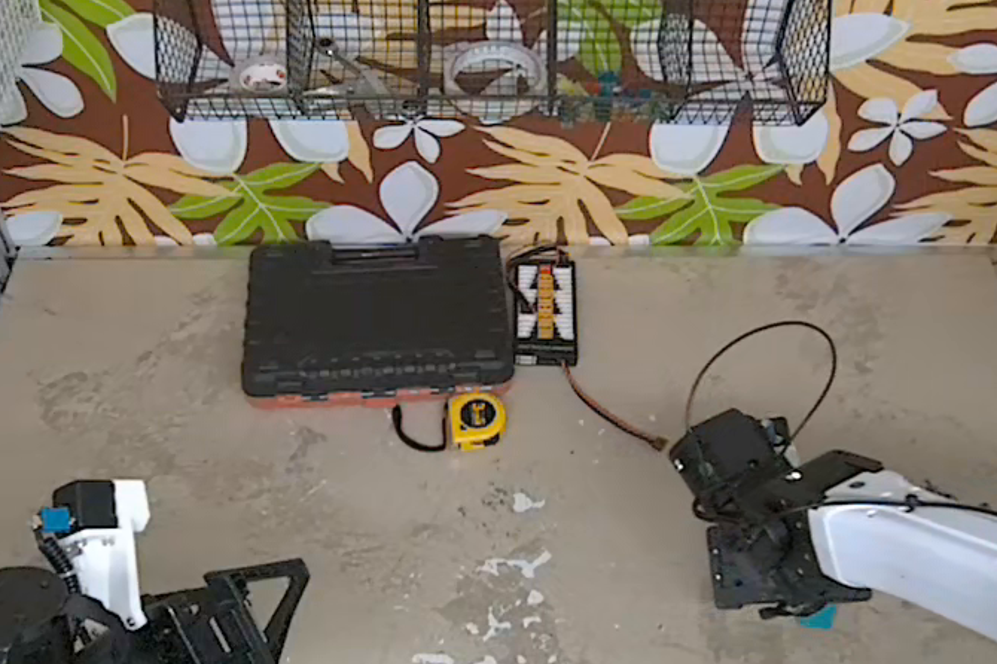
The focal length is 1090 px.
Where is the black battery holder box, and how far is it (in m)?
(545, 292), 1.168 m
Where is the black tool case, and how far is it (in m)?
(380, 317), 1.133 m
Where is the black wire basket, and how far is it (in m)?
(651, 0), 0.982 m
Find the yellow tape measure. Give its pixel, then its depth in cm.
(478, 417), 105.8 cm
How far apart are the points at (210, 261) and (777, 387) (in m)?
0.642
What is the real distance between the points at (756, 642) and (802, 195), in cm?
51.6
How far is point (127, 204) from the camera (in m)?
1.221
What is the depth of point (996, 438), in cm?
107.6
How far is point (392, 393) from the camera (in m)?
1.072
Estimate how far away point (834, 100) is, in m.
1.108
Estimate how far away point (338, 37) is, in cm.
101.0
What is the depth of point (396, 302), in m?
1.148
